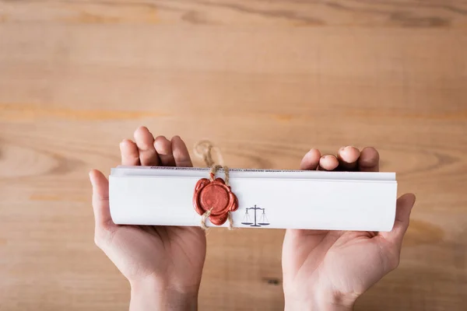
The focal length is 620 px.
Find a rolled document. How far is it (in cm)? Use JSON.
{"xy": [258, 199], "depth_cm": 46.0}
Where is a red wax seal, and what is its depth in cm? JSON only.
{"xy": [214, 199], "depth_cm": 45.7}
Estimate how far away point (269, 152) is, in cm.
57.0
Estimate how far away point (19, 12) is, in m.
0.594
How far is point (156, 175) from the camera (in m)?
0.462
